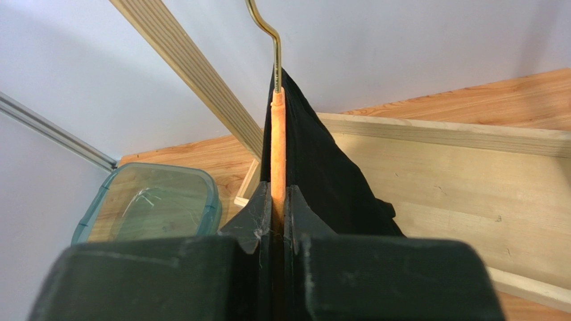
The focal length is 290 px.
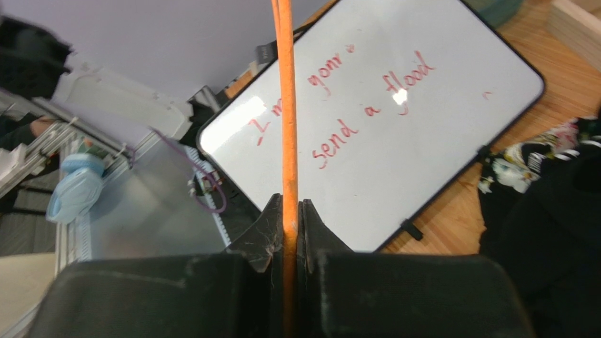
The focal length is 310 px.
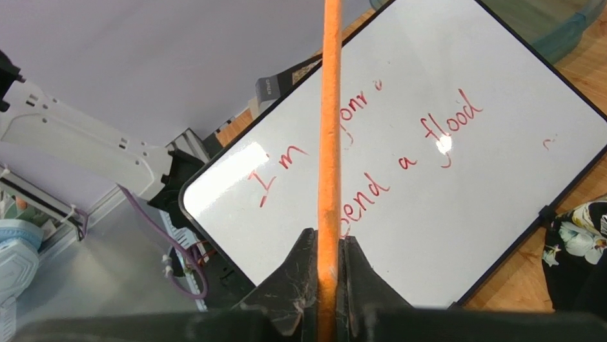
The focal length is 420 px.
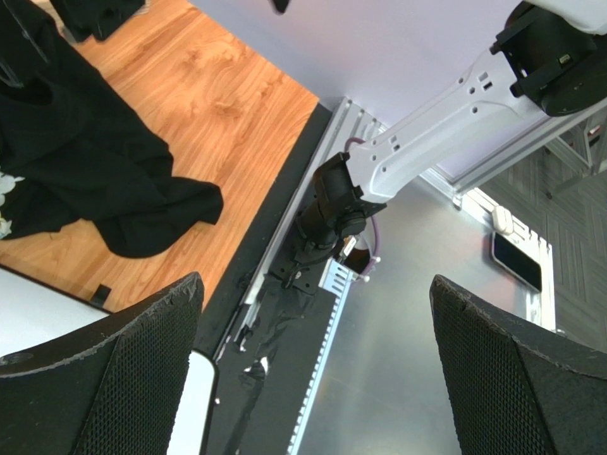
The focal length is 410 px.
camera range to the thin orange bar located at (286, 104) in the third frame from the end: 11.7 cm
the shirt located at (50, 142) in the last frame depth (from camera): 39.0 cm
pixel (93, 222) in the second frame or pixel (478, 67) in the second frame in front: Pixel (478, 67) in the second frame
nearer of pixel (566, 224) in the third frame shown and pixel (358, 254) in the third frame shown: Pixel (358, 254) in the third frame shown
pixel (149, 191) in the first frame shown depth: 77.4 cm
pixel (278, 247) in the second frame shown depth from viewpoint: 8.5 cm
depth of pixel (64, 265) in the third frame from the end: 77.2 cm
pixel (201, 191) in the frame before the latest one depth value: 46.5 cm
